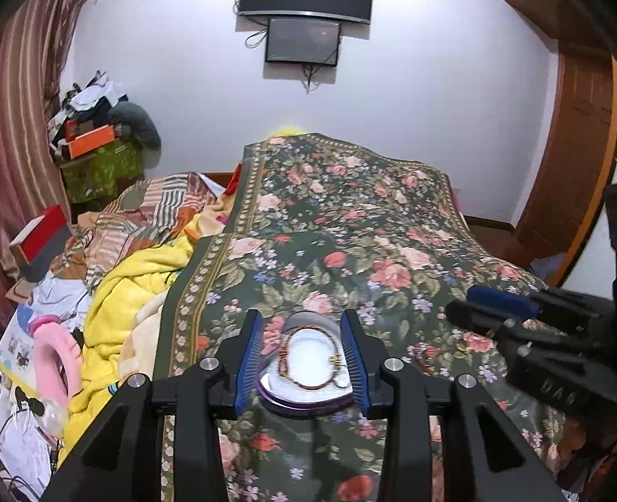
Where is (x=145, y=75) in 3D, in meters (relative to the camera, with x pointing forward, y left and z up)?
(1.028, 1.007, 1.108)

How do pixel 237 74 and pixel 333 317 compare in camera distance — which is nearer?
pixel 333 317

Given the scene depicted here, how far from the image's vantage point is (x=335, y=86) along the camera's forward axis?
4.049 ft

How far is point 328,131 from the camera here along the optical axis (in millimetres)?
1411

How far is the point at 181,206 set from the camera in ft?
2.77

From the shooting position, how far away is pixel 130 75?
39.21 inches

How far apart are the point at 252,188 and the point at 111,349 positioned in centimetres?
47.2

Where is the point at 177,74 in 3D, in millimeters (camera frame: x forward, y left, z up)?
(1078, 780, 1068)

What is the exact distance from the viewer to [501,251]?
161.6 centimetres

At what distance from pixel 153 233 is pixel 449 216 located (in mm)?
967

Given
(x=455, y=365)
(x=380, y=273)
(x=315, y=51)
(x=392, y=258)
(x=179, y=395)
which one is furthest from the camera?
(x=315, y=51)

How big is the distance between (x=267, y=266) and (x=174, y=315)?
0.447 feet

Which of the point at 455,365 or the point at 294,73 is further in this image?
the point at 294,73

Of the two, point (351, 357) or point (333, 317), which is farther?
point (333, 317)

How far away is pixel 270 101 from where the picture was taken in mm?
1273

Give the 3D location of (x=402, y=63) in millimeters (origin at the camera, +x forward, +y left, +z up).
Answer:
(1130, -578, 1131)

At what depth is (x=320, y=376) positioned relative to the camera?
0.20 m

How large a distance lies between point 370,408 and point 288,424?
0.498ft

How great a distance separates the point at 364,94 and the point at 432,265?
52.17 inches

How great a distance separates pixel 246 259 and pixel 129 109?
140.5 cm

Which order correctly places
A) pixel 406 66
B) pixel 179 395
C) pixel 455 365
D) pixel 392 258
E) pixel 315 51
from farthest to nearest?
pixel 406 66
pixel 315 51
pixel 392 258
pixel 455 365
pixel 179 395

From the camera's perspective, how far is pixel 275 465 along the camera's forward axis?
14.6cm

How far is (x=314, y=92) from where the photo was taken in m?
1.25
